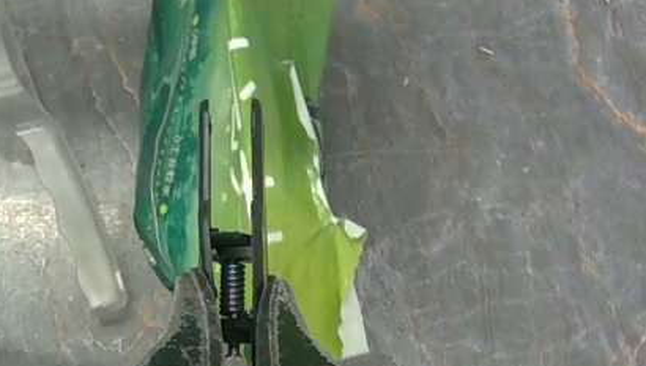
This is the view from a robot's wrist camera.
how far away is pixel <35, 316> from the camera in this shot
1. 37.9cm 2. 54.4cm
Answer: 1.
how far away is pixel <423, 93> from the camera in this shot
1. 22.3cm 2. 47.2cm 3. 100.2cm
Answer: 2.
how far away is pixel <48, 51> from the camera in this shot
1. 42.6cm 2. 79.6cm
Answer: 1.
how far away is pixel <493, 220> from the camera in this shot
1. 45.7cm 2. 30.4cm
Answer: 1.
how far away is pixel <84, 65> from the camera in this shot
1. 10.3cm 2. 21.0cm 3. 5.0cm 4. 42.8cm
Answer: 4.
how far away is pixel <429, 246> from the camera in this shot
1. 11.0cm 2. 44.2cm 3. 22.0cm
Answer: 2.
